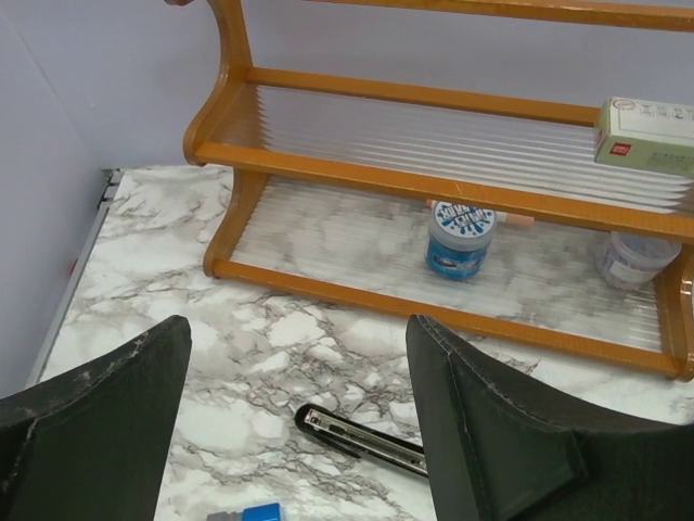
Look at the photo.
* **end effector lateral offset to the carton at (678, 139):** Right by 289 mm.
* **gripper approach distance the carton at (678, 139):** 228 mm.
* **jaw tips to the blue-lidded jar at (460, 239) forward along the approach axis:** 230 mm.
* **the blue-lidded jar at (460, 239) side-to-side offset relative to the gripper:** Right by 142 mm.
